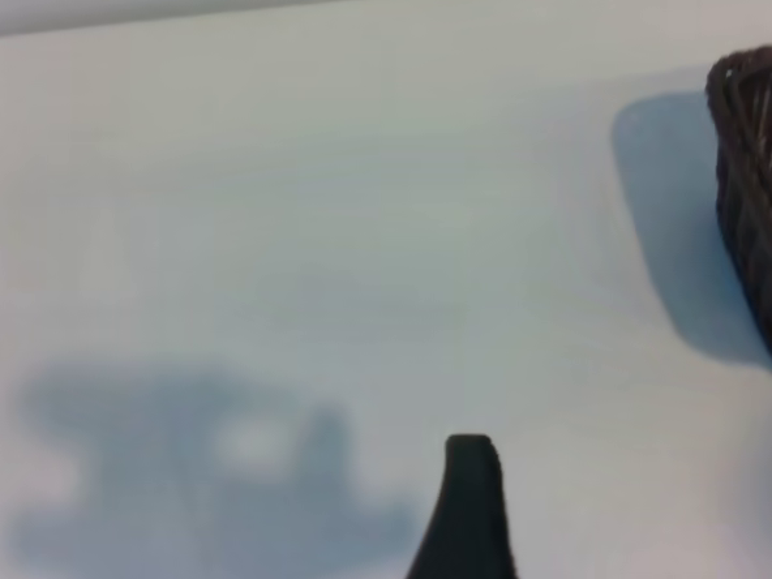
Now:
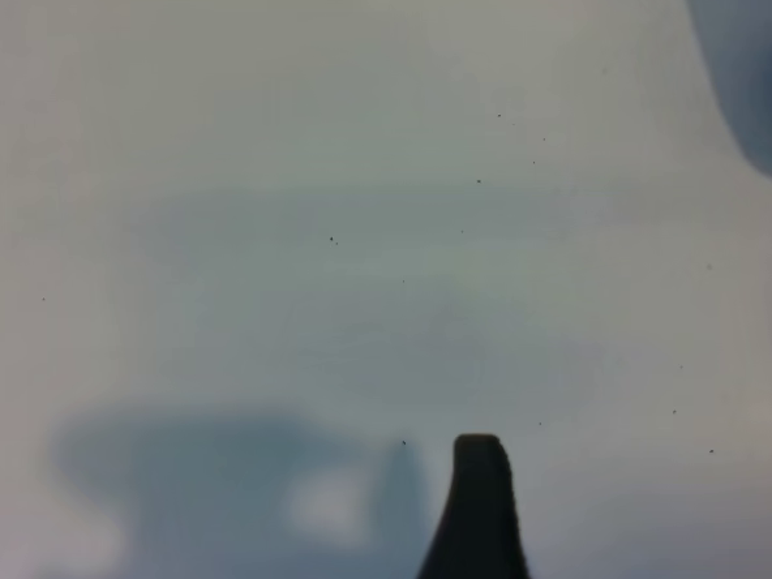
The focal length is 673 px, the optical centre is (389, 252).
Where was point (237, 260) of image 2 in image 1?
[215, 474]
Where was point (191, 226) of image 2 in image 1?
[168, 440]
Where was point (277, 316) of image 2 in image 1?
[255, 532]
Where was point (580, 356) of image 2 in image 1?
[535, 554]
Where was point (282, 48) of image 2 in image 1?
[244, 240]
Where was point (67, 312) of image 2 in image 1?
[57, 543]
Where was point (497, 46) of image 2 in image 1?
[446, 225]
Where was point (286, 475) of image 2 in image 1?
out of view
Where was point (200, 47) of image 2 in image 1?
[166, 243]
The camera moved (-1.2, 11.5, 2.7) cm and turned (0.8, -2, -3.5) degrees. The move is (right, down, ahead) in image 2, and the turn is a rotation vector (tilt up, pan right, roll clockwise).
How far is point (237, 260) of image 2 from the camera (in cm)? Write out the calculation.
In image 1: (215, 474)
Lens distortion: small
Without the rotation = (215, 474) rotated by (-0.8, 2, 3.5) degrees = (226, 472)
Parallax in y = 472 − 260 = 212 px
Pixels from centre = 472 − 252 = 220 px
Depth = (focal length × move down − pixels from centre × move ahead) ÷ parallax = (673 × 11.5 − 220 × 2.7) ÷ 212 = (7739.5 − 594) ÷ 212 = 7145.5 ÷ 212 = 33.7 cm
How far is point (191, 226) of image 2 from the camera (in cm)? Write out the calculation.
In image 1: (168, 440)
Lens distortion: small
Without the rotation = (168, 440) rotated by (-0.8, 2, 3.5) degrees = (182, 435)
Parallax in y = 435 − 226 = 209 px
Pixels from centre = 435 − 252 = 183 px
Depth = (focal length × move down − pixels from centre × move ahead) ÷ parallax = (673 × 11.5 − 183 × 2.7) ÷ 209 = (7739.5 − 494.1) ÷ 209 = 7245.4 ÷ 209 = 34.7 cm
